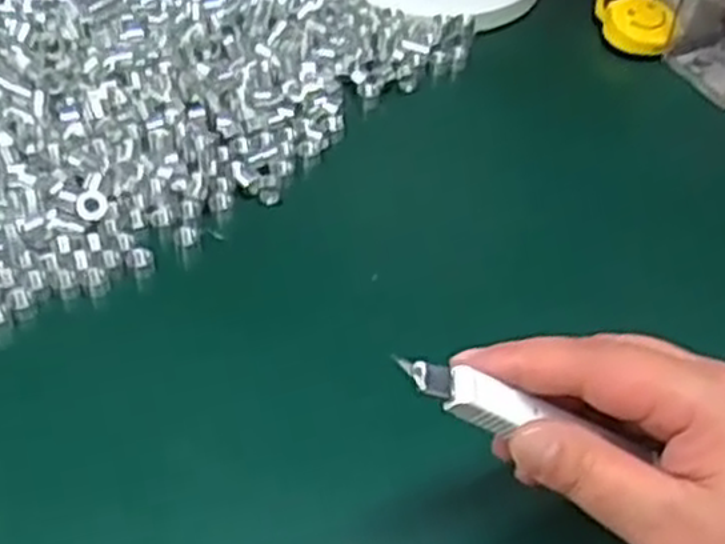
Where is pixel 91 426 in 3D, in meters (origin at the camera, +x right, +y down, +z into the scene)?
(-0.103, 0.059, 0.367)

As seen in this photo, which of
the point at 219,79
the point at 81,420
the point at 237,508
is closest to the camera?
the point at 237,508

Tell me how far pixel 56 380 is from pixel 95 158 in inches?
4.67

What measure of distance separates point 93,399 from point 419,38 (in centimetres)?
30.0

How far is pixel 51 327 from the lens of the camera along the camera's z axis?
0.41 meters

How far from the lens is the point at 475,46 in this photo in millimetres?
600

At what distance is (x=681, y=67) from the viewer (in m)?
0.58

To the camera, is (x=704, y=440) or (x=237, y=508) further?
(x=237, y=508)

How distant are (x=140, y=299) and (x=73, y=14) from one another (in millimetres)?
168

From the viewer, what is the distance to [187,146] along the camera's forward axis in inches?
18.91

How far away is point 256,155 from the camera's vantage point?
0.48 m

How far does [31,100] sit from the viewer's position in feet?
1.54

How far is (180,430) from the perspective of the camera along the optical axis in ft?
1.19

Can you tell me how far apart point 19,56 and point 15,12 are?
3.4cm

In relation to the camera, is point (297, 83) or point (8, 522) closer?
point (8, 522)

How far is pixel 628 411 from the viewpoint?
0.937ft

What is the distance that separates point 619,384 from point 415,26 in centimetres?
34.2

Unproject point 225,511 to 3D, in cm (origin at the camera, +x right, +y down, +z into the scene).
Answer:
(-4.8, 8.4, 33.2)

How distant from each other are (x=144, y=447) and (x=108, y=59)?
0.23m

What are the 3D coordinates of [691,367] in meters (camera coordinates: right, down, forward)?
(0.097, 0.028, 0.281)

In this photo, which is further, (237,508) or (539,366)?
(237,508)

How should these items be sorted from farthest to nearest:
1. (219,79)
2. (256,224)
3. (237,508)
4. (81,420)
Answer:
(219,79) > (256,224) > (81,420) > (237,508)

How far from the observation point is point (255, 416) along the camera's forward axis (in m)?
0.36
